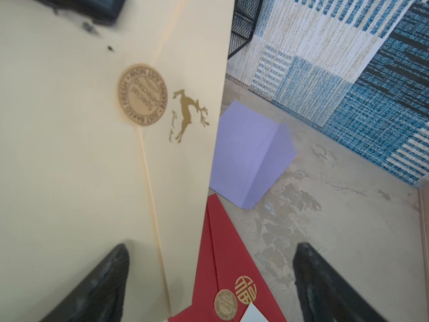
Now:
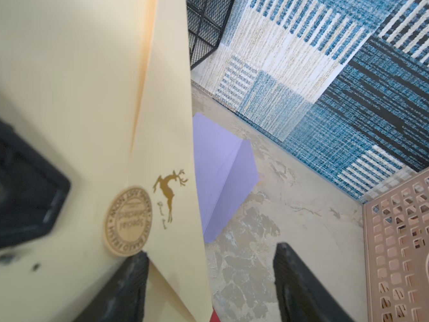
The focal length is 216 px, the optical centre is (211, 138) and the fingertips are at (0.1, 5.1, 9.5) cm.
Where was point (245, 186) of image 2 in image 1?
[282, 160]
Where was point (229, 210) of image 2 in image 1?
[266, 183]
